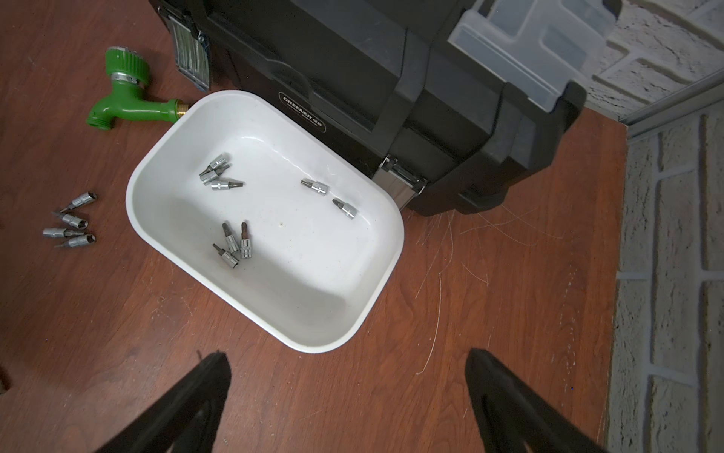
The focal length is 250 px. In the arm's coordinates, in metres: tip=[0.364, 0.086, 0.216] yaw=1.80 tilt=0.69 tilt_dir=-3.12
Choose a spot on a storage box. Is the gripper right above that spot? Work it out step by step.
Storage box: at (313, 282)
Spot straight below the gripper: (321, 309)
Error right in the picture ~ -0.010 m
Error up in the picture ~ 0.027 m
Picture right, in the arm's axes = (cos(yaw), sin(yaw)) = (cos(1.80), sin(1.80)) = (-0.227, 0.974)
Picture up, in the arm's axes = (-sin(yaw), cos(yaw)) = (-0.974, -0.227)
Move = error right * picture right + error up * picture up = -0.010 * (-0.227, 0.974) + 0.027 * (-0.974, -0.227) = (-0.024, -0.016) m
New position = tip + move = (0.364, 0.086) + (-0.024, -0.016) = (0.340, 0.070) m
Distance to move = sqrt((-0.024)**2 + (-0.016)**2) = 0.029 m
Lined up (within 0.02 m)? 0.029 >= 0.02, so no
